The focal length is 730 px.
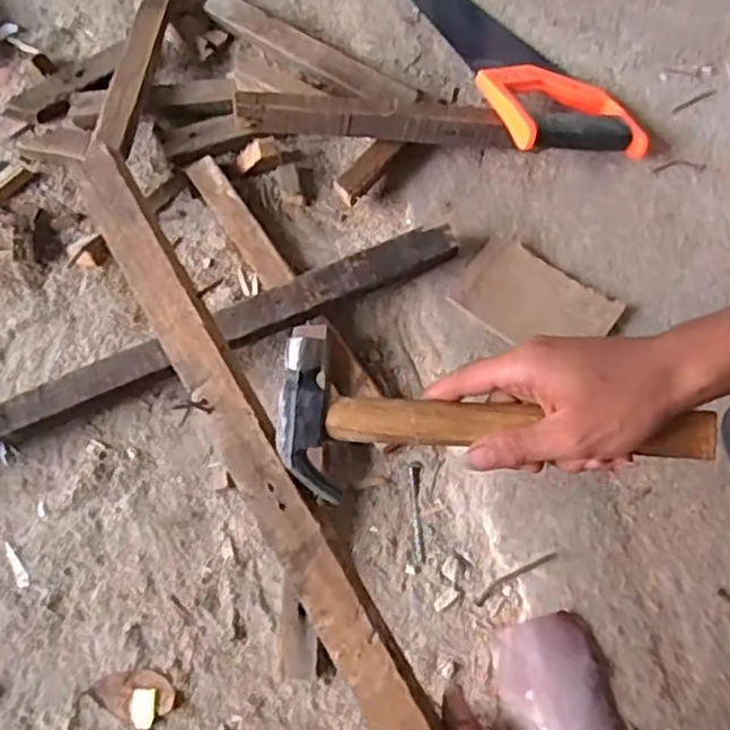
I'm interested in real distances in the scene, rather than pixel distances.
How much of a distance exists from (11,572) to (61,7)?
59.4 cm

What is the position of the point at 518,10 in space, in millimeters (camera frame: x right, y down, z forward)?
(161, -370, 717)

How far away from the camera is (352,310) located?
2.121 feet

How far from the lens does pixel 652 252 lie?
0.62 m

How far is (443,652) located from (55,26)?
0.75m

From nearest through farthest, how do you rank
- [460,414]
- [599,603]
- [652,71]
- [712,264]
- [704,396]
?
[704,396] → [460,414] → [599,603] → [712,264] → [652,71]

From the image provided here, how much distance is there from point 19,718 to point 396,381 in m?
0.38

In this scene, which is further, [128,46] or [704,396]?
[128,46]

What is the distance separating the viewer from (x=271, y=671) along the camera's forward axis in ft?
1.90

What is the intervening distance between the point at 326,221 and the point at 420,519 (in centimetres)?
28.7

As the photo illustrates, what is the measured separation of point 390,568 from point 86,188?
0.36 meters

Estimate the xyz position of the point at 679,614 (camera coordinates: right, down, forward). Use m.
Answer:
(0.230, 0.180, 0.534)

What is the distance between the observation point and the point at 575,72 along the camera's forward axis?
0.69 metres

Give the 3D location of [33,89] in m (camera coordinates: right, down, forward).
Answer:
(-0.333, -0.280, 0.737)

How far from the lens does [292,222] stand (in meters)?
0.69

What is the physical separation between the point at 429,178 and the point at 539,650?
0.40 m

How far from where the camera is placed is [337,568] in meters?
0.42

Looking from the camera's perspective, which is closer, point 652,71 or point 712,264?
point 712,264

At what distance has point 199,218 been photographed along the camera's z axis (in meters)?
0.70

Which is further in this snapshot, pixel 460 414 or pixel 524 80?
pixel 524 80

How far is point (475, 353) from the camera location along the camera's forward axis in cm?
61.1

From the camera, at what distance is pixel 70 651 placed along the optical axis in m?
0.60

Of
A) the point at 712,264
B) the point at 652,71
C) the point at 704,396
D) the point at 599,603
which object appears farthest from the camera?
the point at 652,71
